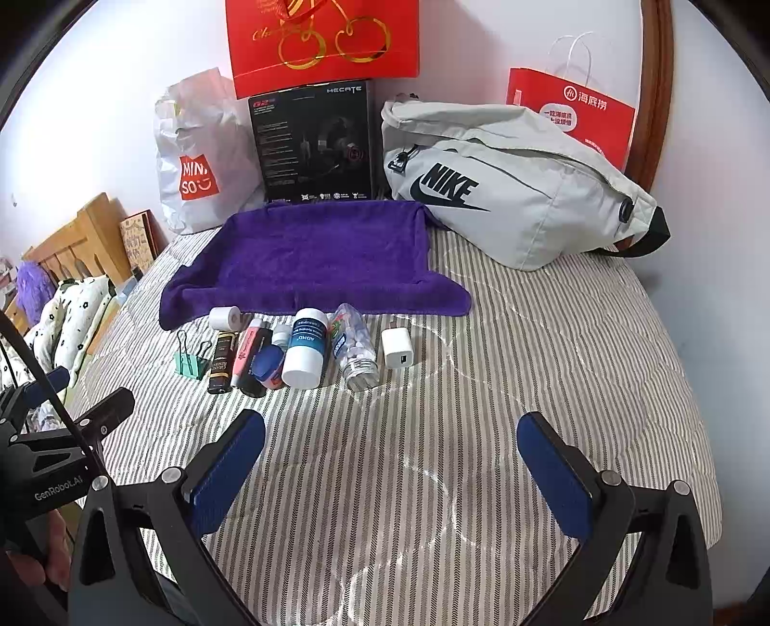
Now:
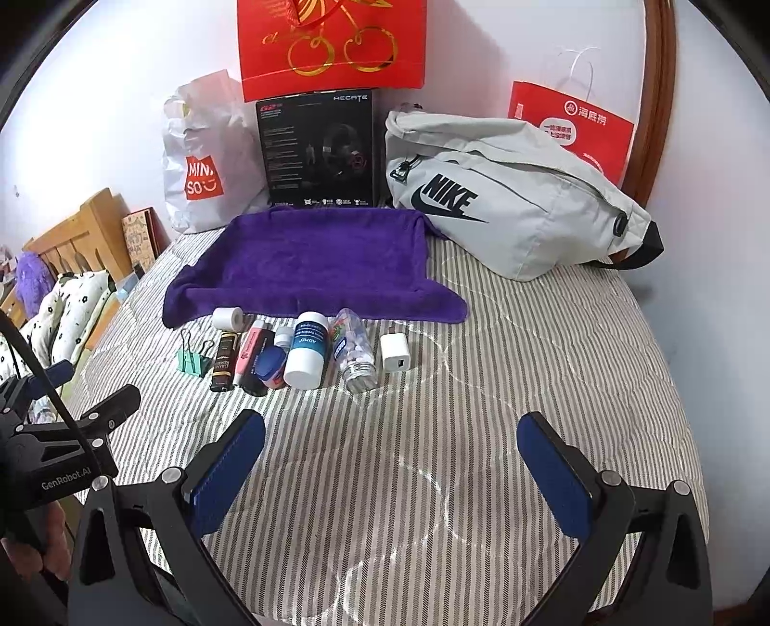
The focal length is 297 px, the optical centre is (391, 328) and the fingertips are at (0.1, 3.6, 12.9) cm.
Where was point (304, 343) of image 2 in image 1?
[302, 340]
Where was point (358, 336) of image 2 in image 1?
[358, 332]
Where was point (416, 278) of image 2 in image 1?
[418, 270]
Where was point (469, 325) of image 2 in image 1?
[474, 317]
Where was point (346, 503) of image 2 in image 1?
[349, 507]
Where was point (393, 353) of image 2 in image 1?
[395, 349]
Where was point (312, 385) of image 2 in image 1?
[311, 385]
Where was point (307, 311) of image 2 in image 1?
[305, 308]
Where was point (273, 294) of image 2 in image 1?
[270, 292]
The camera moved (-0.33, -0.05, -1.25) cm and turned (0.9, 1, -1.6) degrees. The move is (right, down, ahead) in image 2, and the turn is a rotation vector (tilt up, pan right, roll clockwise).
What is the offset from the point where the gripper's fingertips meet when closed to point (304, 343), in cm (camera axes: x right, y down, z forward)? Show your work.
In image 1: (302, 340)
Lens distortion: small
Corrected for the turn = (302, 340) rotated by (-0.9, -1, 1.6) degrees = (296, 342)
Parallax in x = 296 − 304 = -8 px, too small to triangulate
Depth by eye ≈ 27.4 cm
Right of the camera ≈ -8.3 cm
Down from the camera ≈ 1.4 cm
From the fingertips = (right, down, depth) − fingertips = (-8.3, 1.4, 27.4) − (0.1, 3.6, 12.9) = (-8.4, -2.2, 14.5) cm
Is that point where the fingertips would close? no
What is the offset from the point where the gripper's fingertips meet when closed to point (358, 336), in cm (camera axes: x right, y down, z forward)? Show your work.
In image 1: (358, 332)
Lens distortion: small
Corrected for the turn = (358, 332) rotated by (-0.9, -1, 1.6) degrees = (353, 336)
Parallax in x = 353 − 358 = -5 px, too small to triangulate
Depth by eye ≈ 28.4 cm
Right of the camera = (x − centre x) × depth / focal length = (358 − 391) × 28.4 / 297 = -3.2 cm
Down from the camera = (y − centre y) × depth / focal length = (336 − 328) × 28.4 / 297 = 0.8 cm
From the fingertips = (right, down, depth) − fingertips = (-3.2, 0.8, 28.4) − (0.1, 3.6, 12.9) = (-3.3, -2.8, 15.5) cm
Is that point where the fingertips would close? no
